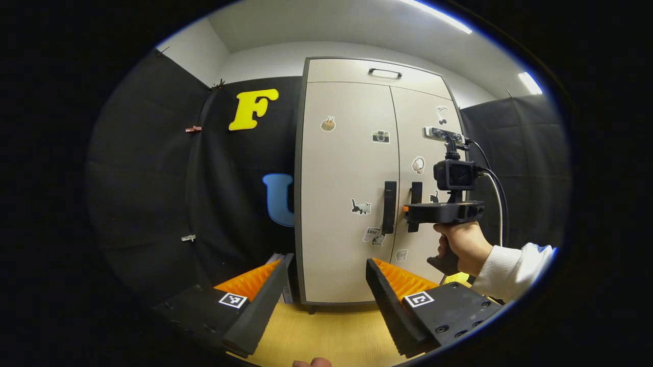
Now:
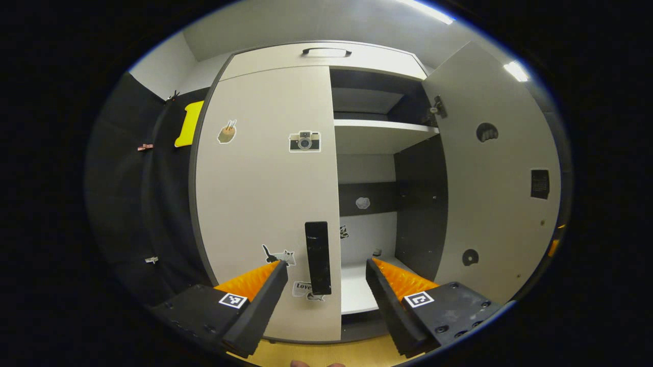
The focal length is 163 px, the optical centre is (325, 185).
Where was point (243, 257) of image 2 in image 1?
[334, 209]
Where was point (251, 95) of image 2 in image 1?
[340, 100]
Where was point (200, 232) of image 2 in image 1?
[299, 192]
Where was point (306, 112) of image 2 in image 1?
[380, 118]
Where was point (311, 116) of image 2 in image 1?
[383, 121]
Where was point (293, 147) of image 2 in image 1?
[374, 139]
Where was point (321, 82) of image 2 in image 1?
[387, 98]
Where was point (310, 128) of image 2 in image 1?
[383, 128]
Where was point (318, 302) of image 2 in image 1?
[378, 245]
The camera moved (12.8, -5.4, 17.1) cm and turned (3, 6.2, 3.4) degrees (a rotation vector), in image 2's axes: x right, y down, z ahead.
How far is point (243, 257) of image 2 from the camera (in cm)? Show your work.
Match in image 1: (334, 209)
Lens distortion: too large to triangulate
Depth ≈ 23.5 cm
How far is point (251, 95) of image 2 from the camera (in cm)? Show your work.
Match in image 1: (340, 100)
Lens distortion: too large to triangulate
Depth ≈ 24.9 cm
